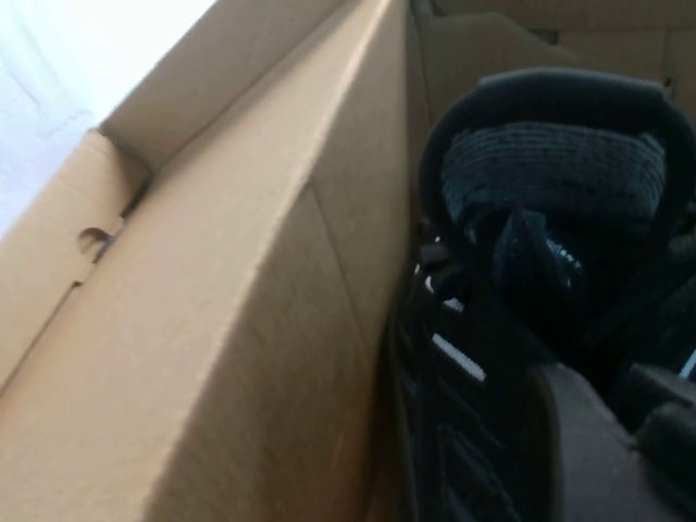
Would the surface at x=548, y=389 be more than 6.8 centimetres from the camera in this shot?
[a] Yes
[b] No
[a] Yes
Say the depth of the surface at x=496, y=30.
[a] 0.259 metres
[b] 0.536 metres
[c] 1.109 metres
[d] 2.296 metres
[a] 0.259 metres
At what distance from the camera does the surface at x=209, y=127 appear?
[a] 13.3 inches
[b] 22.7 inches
[a] 13.3 inches
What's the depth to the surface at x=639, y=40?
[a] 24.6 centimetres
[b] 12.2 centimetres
[a] 24.6 centimetres
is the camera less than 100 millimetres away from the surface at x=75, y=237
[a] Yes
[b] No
[b] No
